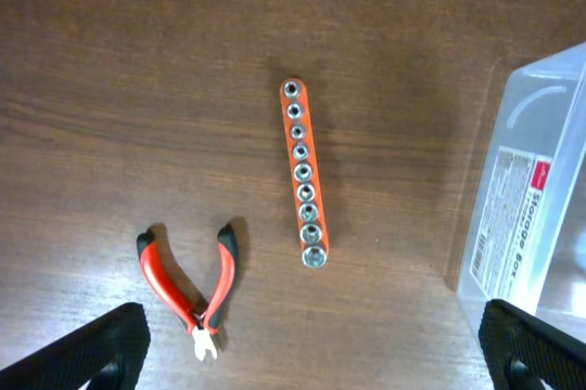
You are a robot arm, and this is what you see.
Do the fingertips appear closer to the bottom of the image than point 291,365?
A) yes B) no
B) no
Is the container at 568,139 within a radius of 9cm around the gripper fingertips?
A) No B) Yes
A) No
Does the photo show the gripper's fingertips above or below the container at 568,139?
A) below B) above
A) below
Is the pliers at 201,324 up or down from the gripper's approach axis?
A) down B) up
A) down
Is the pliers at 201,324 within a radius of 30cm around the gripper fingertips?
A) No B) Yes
B) Yes
